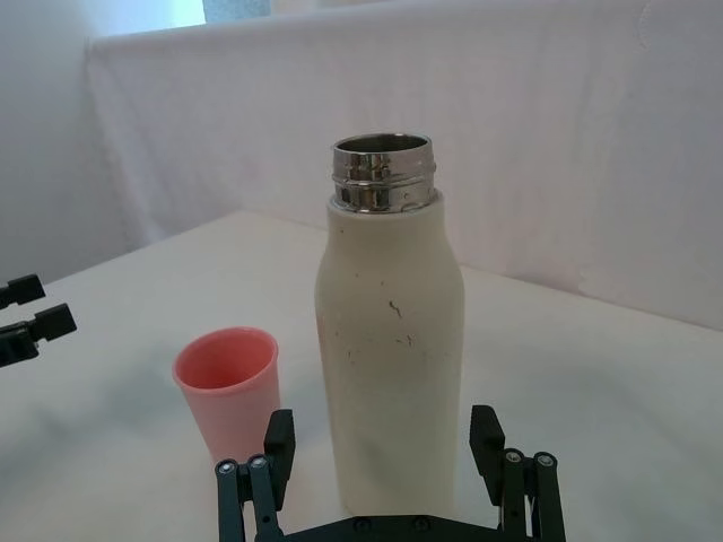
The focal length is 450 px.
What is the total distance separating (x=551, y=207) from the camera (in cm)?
46.4

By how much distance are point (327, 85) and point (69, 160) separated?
0.645m

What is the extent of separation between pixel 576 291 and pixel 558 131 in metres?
0.175

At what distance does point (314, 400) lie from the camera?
36.9cm

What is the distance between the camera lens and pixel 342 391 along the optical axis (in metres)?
0.197

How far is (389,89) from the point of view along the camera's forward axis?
0.516m

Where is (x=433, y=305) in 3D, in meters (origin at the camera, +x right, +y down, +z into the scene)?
(0.026, 0.011, 0.172)

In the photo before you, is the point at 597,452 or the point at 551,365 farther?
the point at 551,365

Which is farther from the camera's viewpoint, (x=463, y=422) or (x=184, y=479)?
(x=463, y=422)

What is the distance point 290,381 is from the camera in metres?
0.392

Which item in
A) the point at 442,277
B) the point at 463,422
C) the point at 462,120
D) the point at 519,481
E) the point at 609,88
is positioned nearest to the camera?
the point at 519,481

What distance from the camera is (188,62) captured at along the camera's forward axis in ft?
2.307

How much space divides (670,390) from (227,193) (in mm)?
702

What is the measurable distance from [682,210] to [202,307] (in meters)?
0.497

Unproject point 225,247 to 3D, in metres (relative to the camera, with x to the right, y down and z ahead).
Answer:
(-0.212, -0.046, 0.673)

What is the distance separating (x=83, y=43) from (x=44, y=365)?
0.728 meters

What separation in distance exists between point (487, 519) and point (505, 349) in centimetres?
17.7

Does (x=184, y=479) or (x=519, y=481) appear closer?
(x=519, y=481)

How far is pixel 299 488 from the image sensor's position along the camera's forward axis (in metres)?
0.294

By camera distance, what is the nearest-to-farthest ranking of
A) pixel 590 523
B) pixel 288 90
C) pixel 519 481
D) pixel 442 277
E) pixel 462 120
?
pixel 519 481 → pixel 442 277 → pixel 590 523 → pixel 462 120 → pixel 288 90

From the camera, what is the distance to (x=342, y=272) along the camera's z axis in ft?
0.568

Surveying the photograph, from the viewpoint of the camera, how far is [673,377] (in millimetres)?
366

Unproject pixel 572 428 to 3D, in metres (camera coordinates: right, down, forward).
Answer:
(0.152, 0.111, 0.325)
